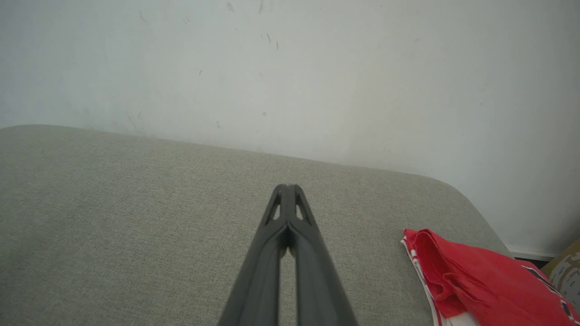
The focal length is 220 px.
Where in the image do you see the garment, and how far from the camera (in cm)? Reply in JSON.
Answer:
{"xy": [480, 282], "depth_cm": 19.8}

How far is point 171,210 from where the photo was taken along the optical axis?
0.293 metres

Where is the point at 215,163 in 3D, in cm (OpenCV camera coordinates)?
(-13.4, 0.2, 40.9)

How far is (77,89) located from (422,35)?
86.0cm

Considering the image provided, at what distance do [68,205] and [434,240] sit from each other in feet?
1.483

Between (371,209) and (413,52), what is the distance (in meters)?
0.322

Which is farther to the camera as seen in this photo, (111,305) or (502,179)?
(502,179)

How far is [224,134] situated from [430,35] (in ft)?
1.663

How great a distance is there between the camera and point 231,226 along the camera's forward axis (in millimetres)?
281

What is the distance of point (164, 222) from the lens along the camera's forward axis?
0.904 ft

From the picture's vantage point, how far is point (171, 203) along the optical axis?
304 mm

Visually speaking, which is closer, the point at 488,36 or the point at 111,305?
the point at 111,305

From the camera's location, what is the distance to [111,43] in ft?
1.671

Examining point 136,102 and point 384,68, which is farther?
point 136,102

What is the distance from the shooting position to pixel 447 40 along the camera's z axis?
0.407 m

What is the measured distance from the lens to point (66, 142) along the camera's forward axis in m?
0.432

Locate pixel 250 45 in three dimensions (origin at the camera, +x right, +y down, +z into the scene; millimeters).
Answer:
(-80, -248, 467)

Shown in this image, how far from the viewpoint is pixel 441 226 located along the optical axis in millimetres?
334
